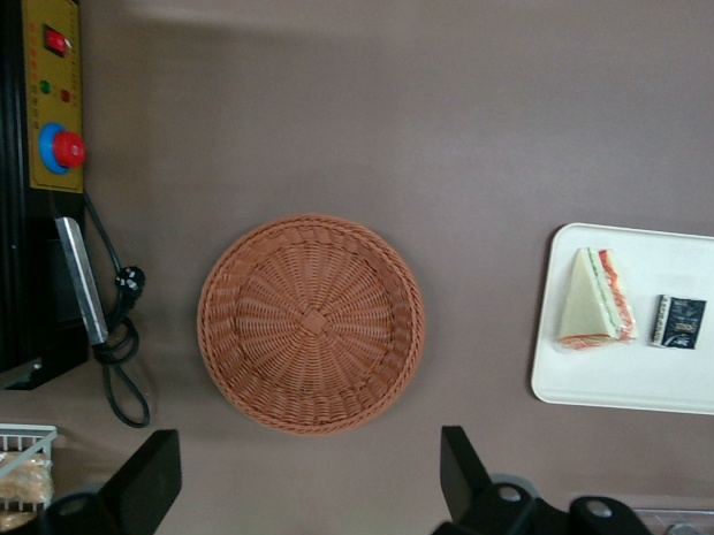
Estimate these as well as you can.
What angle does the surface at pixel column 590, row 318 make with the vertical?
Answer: 1°
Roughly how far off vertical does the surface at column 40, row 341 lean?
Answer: 2°
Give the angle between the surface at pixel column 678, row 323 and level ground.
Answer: 6°
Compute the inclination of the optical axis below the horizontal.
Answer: 84°
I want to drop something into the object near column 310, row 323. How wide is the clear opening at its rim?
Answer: 275 mm
